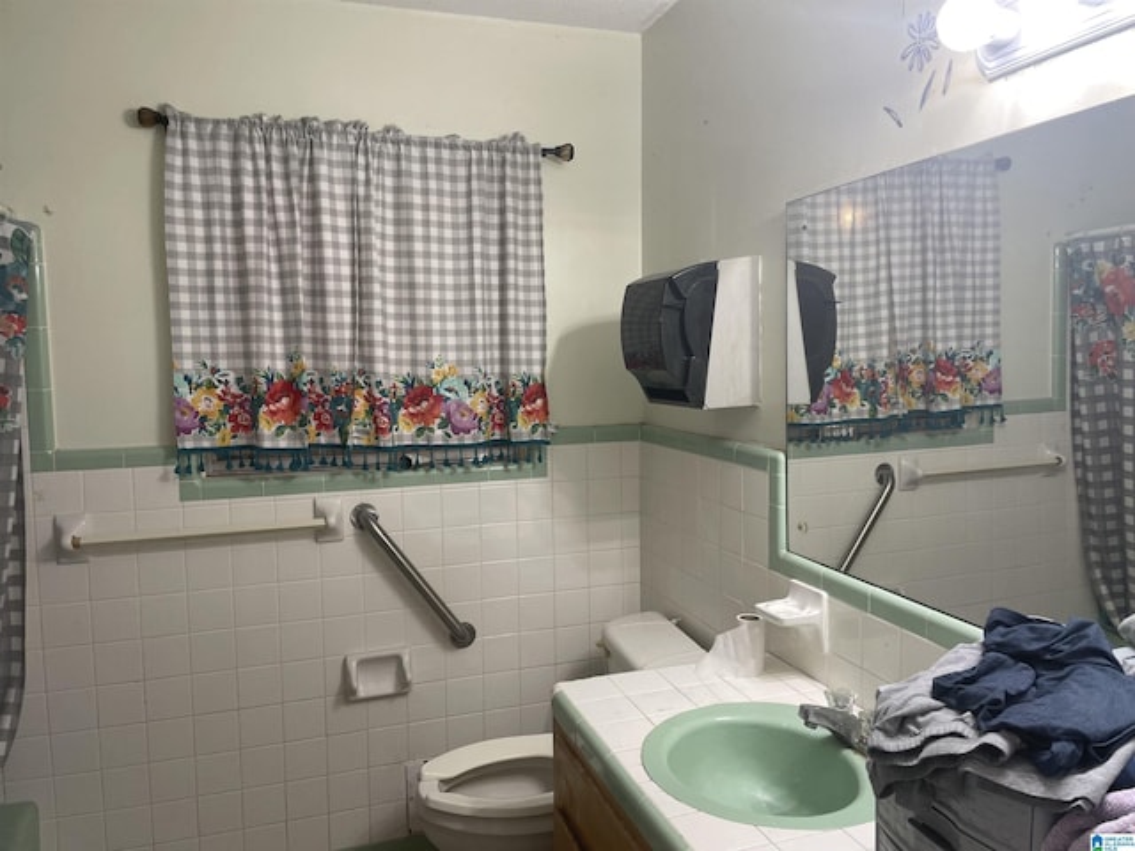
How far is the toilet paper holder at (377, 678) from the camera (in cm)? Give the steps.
Edge pixels: (342, 675), (411, 675)
Real size ≈ 19.2 cm
Apparent size = 411 − 342 = 69 px
Focal length ≈ 830 px
Depth = focal length × real size ÷ apparent size = 830 × 19.2 ÷ 69 = 231.0 cm
